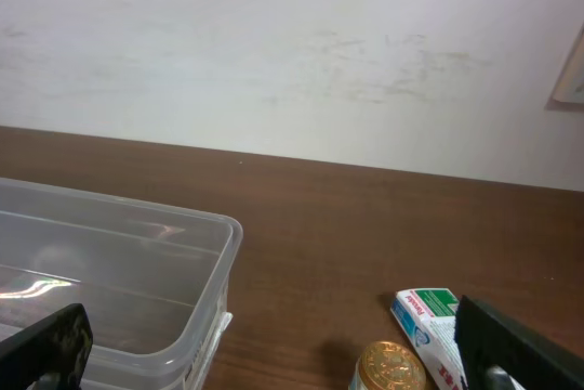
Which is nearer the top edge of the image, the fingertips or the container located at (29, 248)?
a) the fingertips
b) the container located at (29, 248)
b
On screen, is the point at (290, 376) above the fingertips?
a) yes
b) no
b
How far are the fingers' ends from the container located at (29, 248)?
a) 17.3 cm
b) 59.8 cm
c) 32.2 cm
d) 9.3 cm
c
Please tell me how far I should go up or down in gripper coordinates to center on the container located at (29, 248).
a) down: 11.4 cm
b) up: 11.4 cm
a
